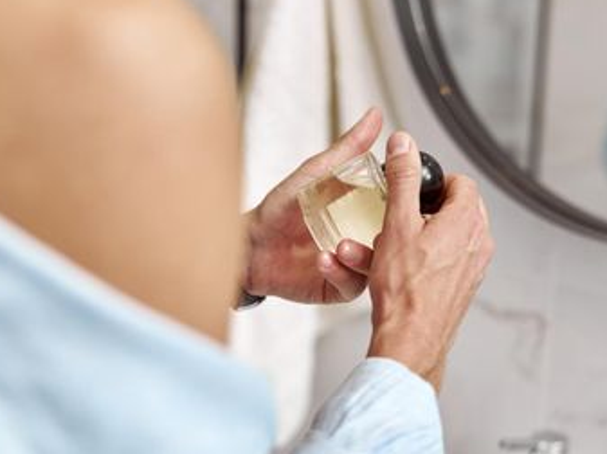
Range to the black bottle cap? [centimetres] Format: JSON
=> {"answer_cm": 126.0}
Camera distance of the perfume bottle? [centimetres] Format: JSON
=> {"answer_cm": 129.9}
Could you tell me how far apart the spot at pixel x=298, y=103 and the black bottle cap near x=429, y=184 really are? [centimetres] Format: JSON
=> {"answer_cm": 42.2}
Give the depth of the spot at pixel x=298, y=103 relative to the camera. [centimetres] Format: JSON
=> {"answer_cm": 166.2}
Please compute the straight-line distance between the spot at pixel x=144, y=127 and the perfume bottle near x=361, y=200. [centimetres] Format: JSON
=> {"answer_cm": 37.7}
dist the spot at pixel x=45, y=195 to the spot at pixel x=53, y=204? [centimetres] Format: JSON
=> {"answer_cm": 0.6}
60cm: is the spot at pixel x=53, y=204 farther than that from the camera? Format: JSON
=> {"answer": true}
